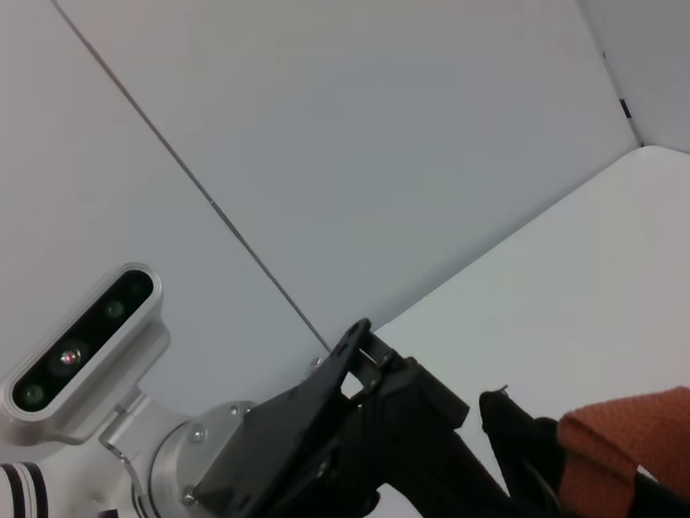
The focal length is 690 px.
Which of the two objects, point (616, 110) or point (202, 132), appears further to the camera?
point (616, 110)

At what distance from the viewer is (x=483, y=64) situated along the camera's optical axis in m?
0.68

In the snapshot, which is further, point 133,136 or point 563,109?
point 563,109

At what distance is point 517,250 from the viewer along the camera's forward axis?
0.71 metres

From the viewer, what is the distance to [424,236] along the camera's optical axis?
0.74 m

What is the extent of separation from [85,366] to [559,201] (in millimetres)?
556

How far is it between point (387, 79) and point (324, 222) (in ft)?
0.50

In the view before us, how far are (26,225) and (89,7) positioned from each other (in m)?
0.20

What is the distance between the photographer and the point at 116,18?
57.7cm

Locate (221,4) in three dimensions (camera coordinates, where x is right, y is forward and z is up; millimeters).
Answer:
(-104, 596, 216)

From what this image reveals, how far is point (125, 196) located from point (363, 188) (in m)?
0.23

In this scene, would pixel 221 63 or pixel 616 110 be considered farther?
pixel 616 110

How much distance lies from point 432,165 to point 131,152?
0.29 meters

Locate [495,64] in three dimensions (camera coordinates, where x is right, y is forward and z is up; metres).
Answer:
(0.149, 0.688, 0.192)

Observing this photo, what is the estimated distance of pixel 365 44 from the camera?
0.64m

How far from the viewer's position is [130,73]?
23.45 inches

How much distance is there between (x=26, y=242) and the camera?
24.70 inches

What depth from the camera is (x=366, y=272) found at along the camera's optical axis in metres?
0.74

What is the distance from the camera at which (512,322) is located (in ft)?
2.05

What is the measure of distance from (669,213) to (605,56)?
19.5cm

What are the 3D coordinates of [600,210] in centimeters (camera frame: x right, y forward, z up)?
(25.2, 68.4, 4.8)
